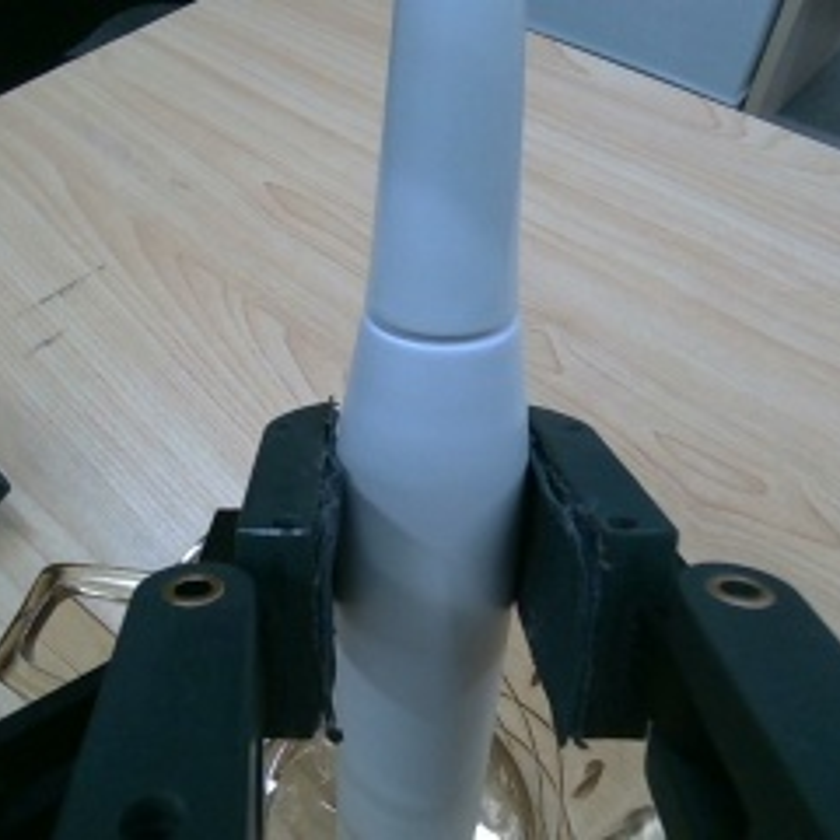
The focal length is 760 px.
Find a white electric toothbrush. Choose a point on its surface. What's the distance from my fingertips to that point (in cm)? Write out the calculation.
Where the fingertips would meet: at (419, 464), depth ≈ 11.2 cm
White electric toothbrush: at (435, 446), depth ≈ 8.3 cm
Ahead = object depth - fingertip depth = 8.3 - 11.2 = -2.9 cm
Right of the fingertips ≈ 0.0 cm
Down from the fingertips ≈ -0.4 cm
Distance = √(ahead² + right² + down²) = √((-2.9)² + 0.0² + (-0.4)²) = 2.9 cm
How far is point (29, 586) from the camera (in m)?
0.224
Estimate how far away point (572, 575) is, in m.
0.077
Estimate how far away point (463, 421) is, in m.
0.082
